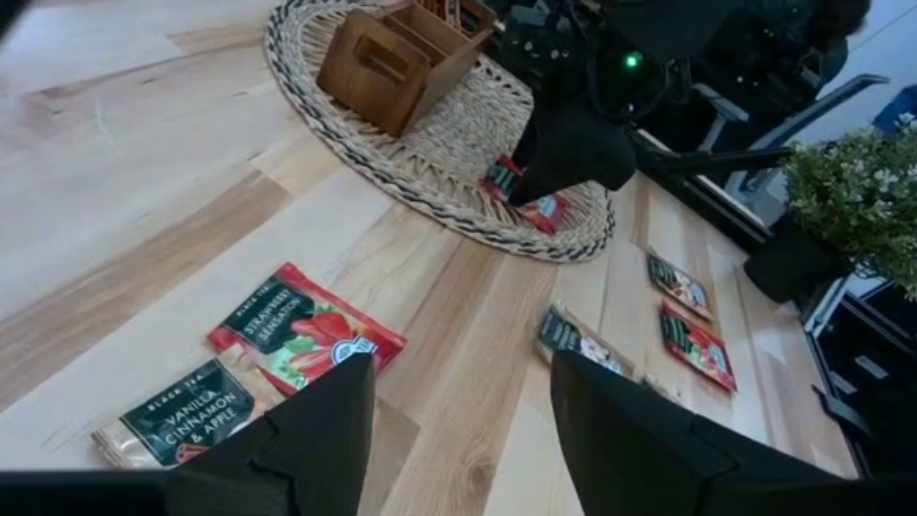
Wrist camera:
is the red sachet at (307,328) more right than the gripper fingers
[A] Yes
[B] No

B

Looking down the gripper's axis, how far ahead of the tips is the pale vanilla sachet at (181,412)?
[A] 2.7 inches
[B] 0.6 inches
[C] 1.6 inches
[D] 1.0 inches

A

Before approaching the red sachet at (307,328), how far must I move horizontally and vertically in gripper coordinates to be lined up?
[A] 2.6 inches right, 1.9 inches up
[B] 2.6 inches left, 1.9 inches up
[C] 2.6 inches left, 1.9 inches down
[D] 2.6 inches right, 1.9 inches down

C

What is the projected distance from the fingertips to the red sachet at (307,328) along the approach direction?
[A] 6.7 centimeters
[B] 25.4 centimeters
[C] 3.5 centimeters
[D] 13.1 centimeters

D

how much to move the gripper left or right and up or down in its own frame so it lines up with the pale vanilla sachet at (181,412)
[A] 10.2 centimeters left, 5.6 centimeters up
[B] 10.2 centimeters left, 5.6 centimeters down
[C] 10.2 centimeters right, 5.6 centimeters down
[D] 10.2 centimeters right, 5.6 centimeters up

B

